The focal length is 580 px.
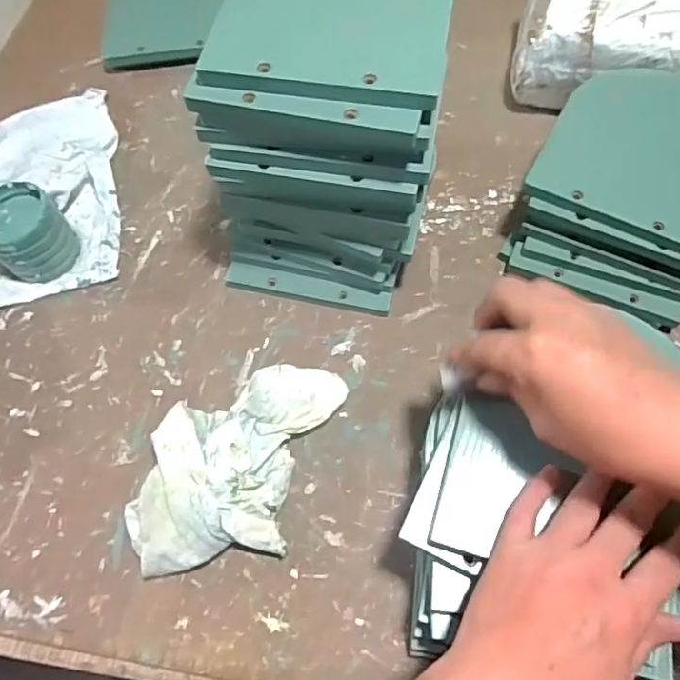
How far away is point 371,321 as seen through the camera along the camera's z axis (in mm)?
507

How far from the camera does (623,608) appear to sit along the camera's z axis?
10.73 inches

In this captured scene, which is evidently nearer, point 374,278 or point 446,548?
point 446,548

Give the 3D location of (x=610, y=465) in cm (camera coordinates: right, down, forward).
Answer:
(12.4, 5.7, 26.0)

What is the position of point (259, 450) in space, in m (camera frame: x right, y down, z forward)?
(-0.058, 0.080, 0.430)

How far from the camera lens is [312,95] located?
34.8 centimetres

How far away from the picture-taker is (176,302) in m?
0.526

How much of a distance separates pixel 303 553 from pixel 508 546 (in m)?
0.177

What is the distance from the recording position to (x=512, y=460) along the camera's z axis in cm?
34.1

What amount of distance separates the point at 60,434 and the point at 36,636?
14.4cm

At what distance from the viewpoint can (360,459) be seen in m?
0.458

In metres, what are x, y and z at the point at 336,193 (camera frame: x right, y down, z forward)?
(-0.002, -0.104, 0.406)

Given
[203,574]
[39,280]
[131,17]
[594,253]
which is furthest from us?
[131,17]

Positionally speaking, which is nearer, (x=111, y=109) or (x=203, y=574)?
(x=203, y=574)

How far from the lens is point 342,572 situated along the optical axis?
423 mm

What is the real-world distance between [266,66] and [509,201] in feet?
0.976

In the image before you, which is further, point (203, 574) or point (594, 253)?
point (594, 253)

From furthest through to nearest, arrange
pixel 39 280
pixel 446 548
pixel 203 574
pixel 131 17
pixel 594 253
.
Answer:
1. pixel 131 17
2. pixel 39 280
3. pixel 594 253
4. pixel 203 574
5. pixel 446 548

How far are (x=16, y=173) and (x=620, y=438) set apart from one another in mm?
602

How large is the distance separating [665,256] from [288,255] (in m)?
0.308

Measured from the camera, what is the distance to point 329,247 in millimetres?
479

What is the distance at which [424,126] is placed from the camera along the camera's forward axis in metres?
0.354

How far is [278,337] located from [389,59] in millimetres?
249
